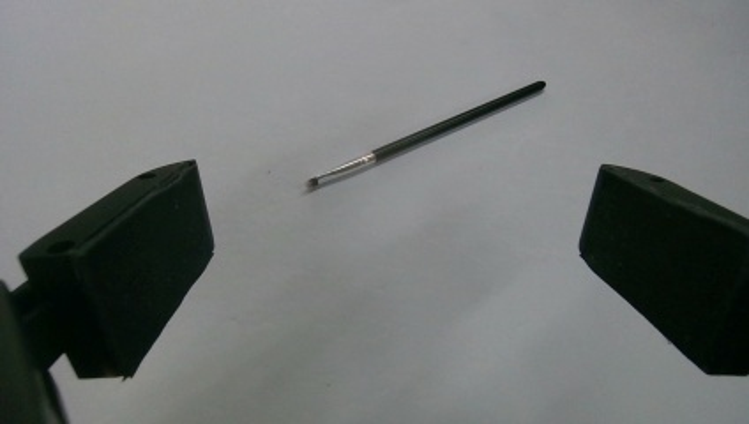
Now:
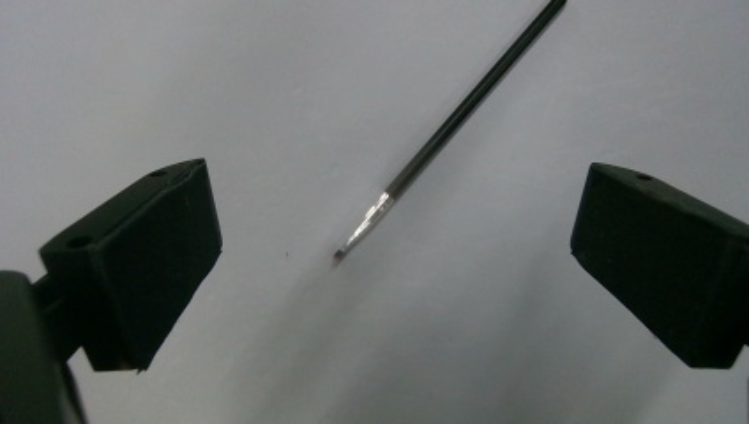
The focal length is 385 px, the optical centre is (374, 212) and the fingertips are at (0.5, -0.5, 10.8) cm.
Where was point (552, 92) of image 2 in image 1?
[519, 137]
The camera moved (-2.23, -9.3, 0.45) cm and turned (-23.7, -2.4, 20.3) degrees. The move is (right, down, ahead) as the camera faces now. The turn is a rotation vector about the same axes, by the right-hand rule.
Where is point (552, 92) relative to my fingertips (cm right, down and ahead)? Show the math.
In image 1: (519, 137)
Lens distortion: small
Without the rotation = (519, 137) rotated by (23.7, 2.4, -20.3) degrees = (497, -121)
Disparity in y = -121 - 92 = -213 px
Pixels from centre = -121 - 212 = -333 px
Depth = (focal length * move down - pixels from centre * move ahead) / disparity = (385 * (-9.3) - (-333) * 0.45) / (-213) = (-3580.5 - (-149.85)) / (-213) = -3430.65 / (-213) = 16.1 cm
Right of the camera = (x - centre x) * depth / focal length = (552 - 374) * 16.1 / 385 = 7.4 cm
Down from the camera = (y - centre y) * depth / focal length = (92 - 212) * 16.1 / 385 = -5.0 cm
From the fingertips = (right, down, depth) - fingertips = (7.4, -5.0, 16.1) - (0.5, -0.5, 10.8) = (6.9, -4.5, 5.3) cm
Between the fingers? no
